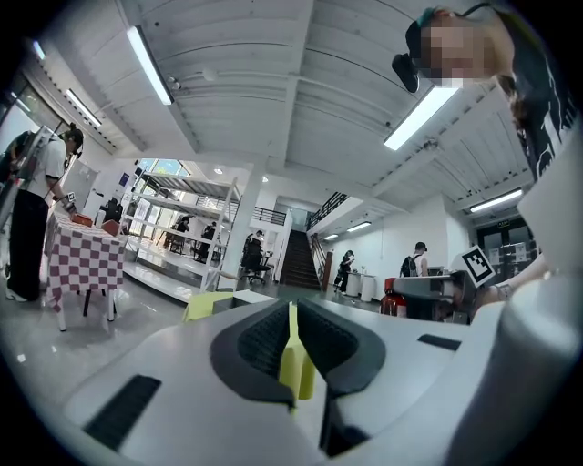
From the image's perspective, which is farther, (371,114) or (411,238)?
(411,238)

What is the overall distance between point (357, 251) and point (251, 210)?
13.422ft

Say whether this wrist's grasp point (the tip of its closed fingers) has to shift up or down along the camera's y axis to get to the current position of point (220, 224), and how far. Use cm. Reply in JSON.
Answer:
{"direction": "up", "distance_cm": 15.8}

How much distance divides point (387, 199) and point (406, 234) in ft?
3.520

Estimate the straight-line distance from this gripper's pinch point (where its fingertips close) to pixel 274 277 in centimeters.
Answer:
447.6

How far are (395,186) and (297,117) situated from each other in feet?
7.883

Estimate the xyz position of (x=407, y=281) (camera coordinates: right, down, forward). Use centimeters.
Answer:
(17.8, 7.6, 16.9)

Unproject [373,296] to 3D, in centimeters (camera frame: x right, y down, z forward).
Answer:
(238.4, 186.9, 345.0)

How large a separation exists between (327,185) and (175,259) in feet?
9.673

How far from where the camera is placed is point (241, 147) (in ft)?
7.835

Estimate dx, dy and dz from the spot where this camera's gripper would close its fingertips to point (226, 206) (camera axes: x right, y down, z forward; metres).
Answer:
(-0.905, -0.411, 1.658)

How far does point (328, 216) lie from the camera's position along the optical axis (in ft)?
15.870

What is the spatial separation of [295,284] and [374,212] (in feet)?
10.841

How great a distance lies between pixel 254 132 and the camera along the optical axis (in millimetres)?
1992

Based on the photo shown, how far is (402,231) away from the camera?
10.041 feet

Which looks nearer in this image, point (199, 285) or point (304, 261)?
point (199, 285)

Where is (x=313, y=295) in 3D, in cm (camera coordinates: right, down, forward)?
(56.0, 161.7, 330.9)

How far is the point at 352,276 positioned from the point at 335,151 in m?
3.681

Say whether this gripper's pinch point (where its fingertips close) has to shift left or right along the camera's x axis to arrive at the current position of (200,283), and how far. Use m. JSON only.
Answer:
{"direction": "left", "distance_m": 1.596}

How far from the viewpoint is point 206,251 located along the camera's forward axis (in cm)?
340.0

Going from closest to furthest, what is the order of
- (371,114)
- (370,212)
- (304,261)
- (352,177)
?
(371,114), (352,177), (370,212), (304,261)

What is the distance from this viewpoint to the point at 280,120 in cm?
171.7

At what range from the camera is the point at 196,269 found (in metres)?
1.557

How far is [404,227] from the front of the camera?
302.5 cm

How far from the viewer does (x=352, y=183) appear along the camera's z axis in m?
2.728

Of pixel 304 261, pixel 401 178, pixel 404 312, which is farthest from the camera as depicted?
pixel 304 261

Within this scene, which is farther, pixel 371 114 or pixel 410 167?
pixel 410 167
